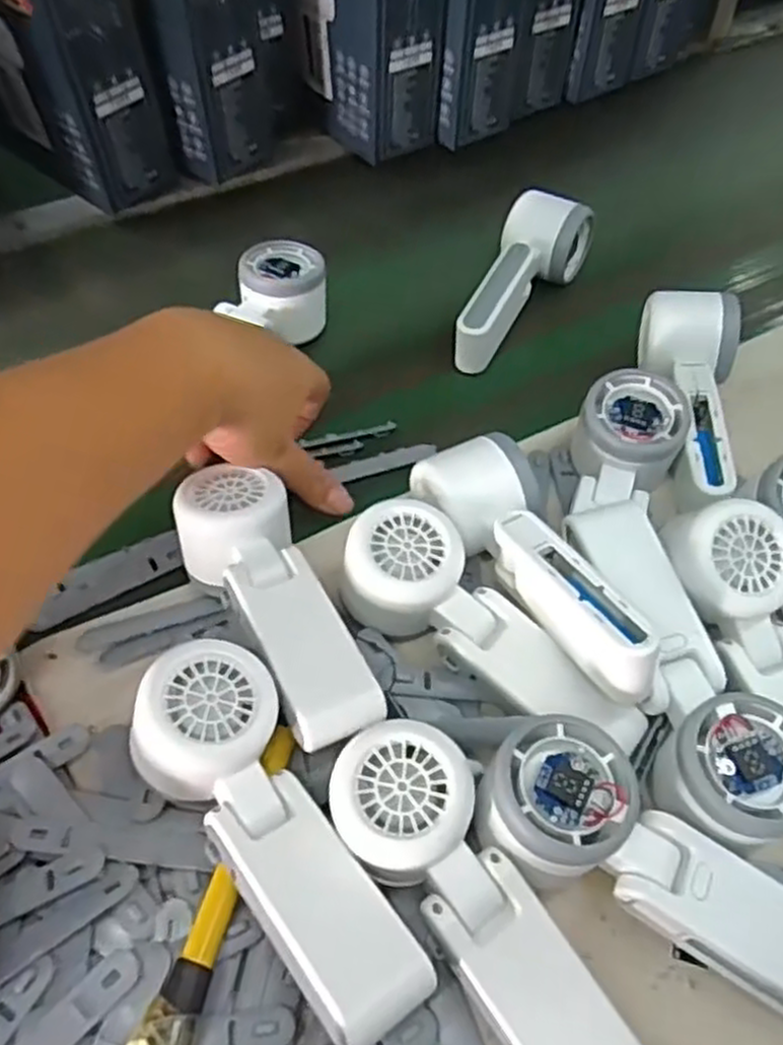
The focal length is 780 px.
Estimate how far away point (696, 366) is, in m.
0.45
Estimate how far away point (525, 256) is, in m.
0.53
